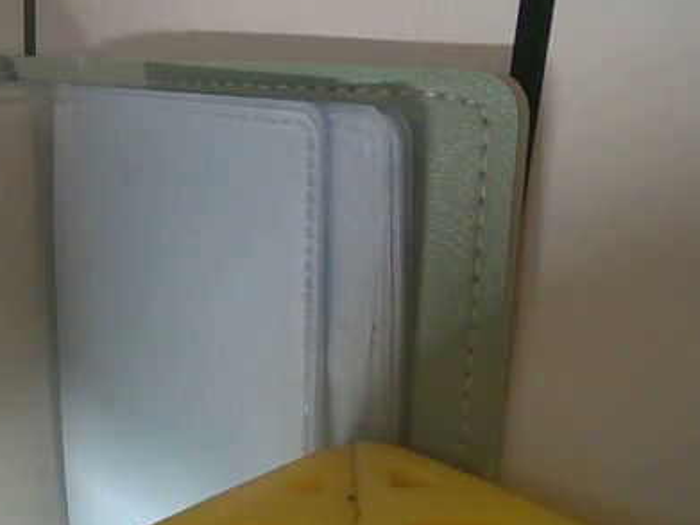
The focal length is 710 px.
depth of point (380, 472)
A rough figure will do. Tell me briefly.
8 centimeters or so.
depth of point (396, 187)
A rough figure will do. Tell me briefly.
8 centimeters or so.
depth of point (391, 244)
A rough figure will do. Tell me briefly.
8 centimeters or so.
depth of point (135, 70)
A rough figure will do. Tell me briefly.
11 centimeters or so.
depth of point (672, 438)
A rough figure will do. Tell me briefly.
7 centimeters or so.
depth of point (559, 180)
A rough figure will do. Tell me briefly.
8 centimeters or so.
